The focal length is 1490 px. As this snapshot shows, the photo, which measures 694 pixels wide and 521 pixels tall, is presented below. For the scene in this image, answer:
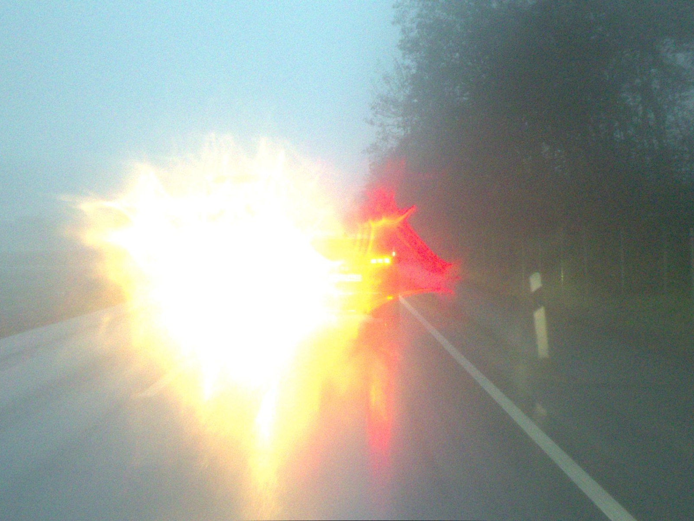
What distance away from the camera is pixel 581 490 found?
9075 mm

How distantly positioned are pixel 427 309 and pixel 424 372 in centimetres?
96

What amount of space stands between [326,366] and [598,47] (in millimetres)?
11686

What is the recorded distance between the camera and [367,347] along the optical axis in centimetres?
2298

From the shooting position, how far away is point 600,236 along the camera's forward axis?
43.0 m

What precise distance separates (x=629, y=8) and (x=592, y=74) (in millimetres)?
5172

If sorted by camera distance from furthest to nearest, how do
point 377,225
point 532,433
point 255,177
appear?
point 255,177
point 377,225
point 532,433

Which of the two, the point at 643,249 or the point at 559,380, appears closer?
the point at 559,380

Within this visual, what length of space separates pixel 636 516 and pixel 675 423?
5368 mm

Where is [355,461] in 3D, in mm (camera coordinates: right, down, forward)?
(124, 3022, 22558)

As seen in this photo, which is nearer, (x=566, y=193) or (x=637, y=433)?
(x=637, y=433)

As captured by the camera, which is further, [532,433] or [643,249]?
[643,249]

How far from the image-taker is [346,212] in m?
22.6

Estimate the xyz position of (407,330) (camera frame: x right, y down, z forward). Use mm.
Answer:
(930, 1058, 22754)

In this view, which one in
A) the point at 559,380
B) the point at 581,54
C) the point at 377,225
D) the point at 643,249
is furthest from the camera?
the point at 643,249

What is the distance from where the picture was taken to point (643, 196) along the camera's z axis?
36090 millimetres

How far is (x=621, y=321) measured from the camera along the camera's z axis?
89.7ft

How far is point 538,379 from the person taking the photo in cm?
1729

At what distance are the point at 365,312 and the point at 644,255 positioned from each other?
563 inches

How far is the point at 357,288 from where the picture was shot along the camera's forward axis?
22.7 metres

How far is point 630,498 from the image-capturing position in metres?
8.45

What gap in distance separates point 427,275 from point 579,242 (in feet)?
86.1

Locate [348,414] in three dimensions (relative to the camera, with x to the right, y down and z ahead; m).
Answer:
(0.03, 2.33, 22.67)
